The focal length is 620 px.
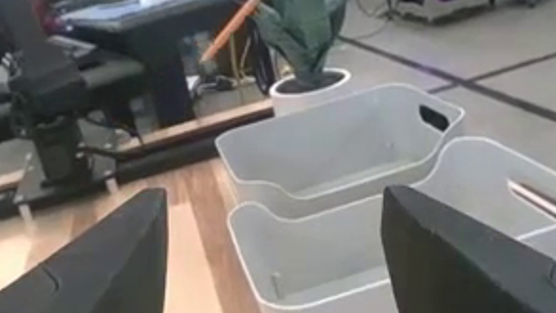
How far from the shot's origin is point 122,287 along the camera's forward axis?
0.074 m

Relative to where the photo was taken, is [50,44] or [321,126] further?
[50,44]

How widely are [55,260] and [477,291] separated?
0.169 feet

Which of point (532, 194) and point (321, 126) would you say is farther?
point (321, 126)

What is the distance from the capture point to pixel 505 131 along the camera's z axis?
2848mm

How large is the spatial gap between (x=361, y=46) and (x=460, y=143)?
4346 millimetres

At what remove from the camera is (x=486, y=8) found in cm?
486.4

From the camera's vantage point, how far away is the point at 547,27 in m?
4.086

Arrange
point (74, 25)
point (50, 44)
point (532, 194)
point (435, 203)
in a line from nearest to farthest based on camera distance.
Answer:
1. point (435, 203)
2. point (532, 194)
3. point (50, 44)
4. point (74, 25)

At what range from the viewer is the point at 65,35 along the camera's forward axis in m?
1.349

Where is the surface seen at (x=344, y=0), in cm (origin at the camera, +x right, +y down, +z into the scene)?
(7.1, -17.1, 67.4)

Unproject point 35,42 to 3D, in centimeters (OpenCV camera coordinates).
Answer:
(-28.2, -13.2, 68.3)

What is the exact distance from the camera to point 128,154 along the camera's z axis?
2.571 feet

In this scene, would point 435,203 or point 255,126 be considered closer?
point 435,203

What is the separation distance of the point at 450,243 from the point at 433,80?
3.674 metres

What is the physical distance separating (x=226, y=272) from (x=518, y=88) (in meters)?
3.055

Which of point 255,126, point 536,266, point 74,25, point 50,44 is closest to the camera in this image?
point 536,266

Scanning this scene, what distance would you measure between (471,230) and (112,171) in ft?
2.294

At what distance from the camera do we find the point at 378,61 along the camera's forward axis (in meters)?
4.219

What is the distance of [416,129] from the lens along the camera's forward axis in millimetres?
599

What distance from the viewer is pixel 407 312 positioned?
0.100m

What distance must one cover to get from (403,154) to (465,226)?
0.543 meters

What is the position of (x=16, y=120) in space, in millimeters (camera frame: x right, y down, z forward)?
(-322, -44, 727)
